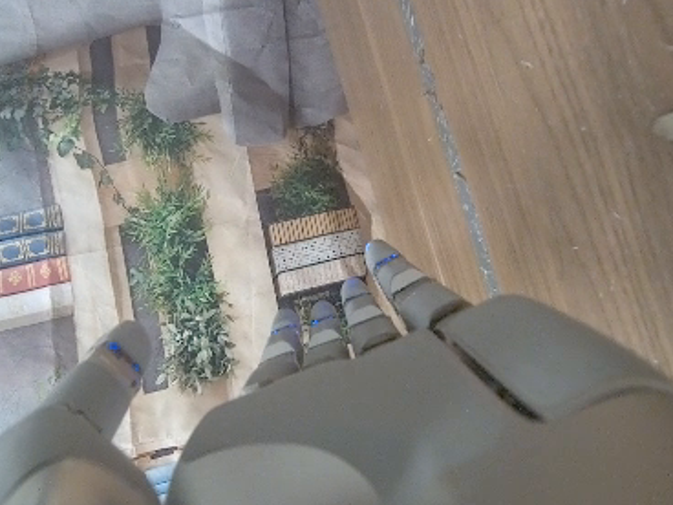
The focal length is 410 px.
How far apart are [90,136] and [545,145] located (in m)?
0.527

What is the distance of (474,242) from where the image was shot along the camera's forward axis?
30.3 centimetres

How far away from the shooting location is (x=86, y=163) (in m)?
0.510

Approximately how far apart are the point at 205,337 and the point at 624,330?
1.469ft

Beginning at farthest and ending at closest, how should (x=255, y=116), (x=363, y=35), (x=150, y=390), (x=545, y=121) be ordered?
(x=255, y=116) > (x=150, y=390) > (x=363, y=35) > (x=545, y=121)

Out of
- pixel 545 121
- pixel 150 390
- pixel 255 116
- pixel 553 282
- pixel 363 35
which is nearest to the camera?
pixel 545 121

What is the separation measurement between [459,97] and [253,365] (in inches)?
15.02

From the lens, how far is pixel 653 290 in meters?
0.166

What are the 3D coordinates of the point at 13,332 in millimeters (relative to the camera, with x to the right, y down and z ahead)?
(-410, 93, 485)

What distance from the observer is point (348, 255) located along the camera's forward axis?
543mm

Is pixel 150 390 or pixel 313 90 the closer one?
pixel 150 390

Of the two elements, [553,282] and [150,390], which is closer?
[553,282]

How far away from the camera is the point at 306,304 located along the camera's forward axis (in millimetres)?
531

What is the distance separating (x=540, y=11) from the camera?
0.183m

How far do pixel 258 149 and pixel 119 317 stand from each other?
10.60 inches

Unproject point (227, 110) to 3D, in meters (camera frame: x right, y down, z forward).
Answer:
(-0.147, -0.173, 0.537)

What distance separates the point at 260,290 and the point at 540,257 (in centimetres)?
36.3

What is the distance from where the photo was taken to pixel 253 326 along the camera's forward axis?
1.711 ft

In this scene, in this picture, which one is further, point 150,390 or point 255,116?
point 255,116

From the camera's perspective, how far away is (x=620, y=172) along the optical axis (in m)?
0.166

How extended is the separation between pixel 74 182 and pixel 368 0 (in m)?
0.413

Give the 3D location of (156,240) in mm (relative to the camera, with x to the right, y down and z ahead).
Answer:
(-236, -14, 517)

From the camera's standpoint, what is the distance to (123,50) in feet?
1.828
